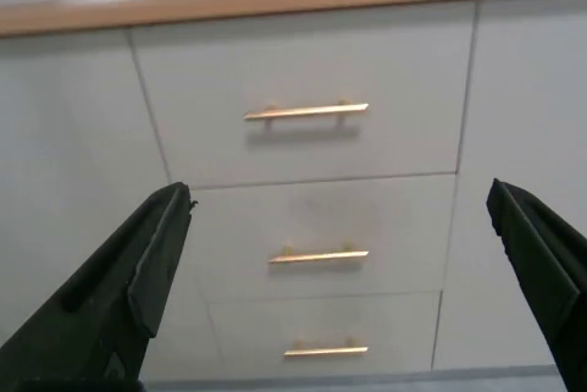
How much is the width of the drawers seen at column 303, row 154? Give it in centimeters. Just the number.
22
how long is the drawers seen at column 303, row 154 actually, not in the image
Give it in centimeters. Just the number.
42
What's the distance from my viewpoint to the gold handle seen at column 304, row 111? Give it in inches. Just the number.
21
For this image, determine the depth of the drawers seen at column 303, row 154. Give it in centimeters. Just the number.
59
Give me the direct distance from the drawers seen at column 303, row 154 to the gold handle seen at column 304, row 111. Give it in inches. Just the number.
3
